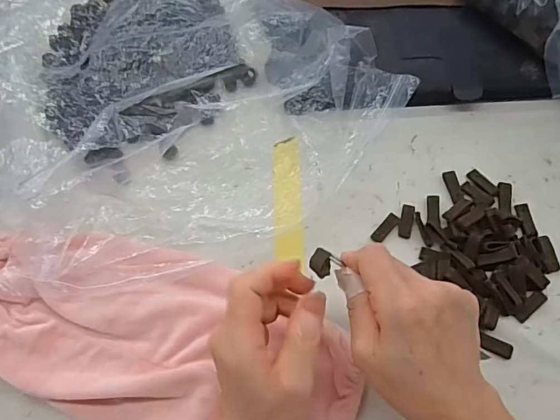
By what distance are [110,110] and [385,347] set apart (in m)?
0.244

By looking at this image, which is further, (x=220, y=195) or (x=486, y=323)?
(x=220, y=195)

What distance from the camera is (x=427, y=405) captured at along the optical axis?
241mm

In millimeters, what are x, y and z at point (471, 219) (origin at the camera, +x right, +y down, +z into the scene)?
(154, 8, 358)

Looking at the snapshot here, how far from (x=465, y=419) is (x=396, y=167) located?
0.220 meters

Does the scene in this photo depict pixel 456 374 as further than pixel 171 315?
No

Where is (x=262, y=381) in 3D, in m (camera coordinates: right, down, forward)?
(-0.009, 0.092, 0.240)

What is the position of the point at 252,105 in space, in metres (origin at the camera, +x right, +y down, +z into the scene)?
(-0.026, -0.101, 0.428)

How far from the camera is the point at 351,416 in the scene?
304mm

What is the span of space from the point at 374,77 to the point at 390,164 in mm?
77

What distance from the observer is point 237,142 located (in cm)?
41.4

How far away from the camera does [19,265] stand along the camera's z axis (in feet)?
1.056

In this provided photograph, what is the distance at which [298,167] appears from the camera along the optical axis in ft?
1.314

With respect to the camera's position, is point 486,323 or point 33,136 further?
point 33,136

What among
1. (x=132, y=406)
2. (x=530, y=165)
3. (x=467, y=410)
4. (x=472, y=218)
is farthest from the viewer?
(x=530, y=165)

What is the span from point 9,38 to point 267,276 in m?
0.344

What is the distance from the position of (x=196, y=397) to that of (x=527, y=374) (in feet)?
0.784

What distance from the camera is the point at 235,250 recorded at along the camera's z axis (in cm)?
36.2

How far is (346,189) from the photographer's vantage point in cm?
39.2

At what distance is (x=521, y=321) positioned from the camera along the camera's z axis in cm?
33.7

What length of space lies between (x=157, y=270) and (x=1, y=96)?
0.210m

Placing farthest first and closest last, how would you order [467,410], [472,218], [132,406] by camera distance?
[472,218] → [132,406] → [467,410]

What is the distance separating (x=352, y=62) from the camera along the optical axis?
400 millimetres
